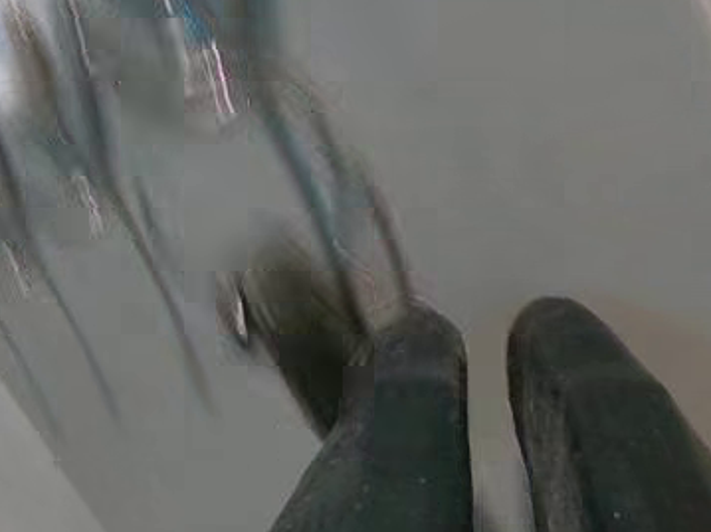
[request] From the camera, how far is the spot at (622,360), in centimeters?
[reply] approximately 8.1 centimeters
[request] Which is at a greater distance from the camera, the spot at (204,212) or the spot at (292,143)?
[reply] the spot at (204,212)
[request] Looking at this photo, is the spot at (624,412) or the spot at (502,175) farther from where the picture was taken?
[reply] the spot at (502,175)
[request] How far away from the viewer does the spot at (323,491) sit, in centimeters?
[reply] approximately 6.4 centimeters
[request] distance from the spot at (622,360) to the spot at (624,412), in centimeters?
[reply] approximately 1.2 centimeters
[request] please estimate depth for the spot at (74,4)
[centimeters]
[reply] approximately 14.6 centimeters
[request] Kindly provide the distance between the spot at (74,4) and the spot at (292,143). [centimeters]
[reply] approximately 5.3 centimeters
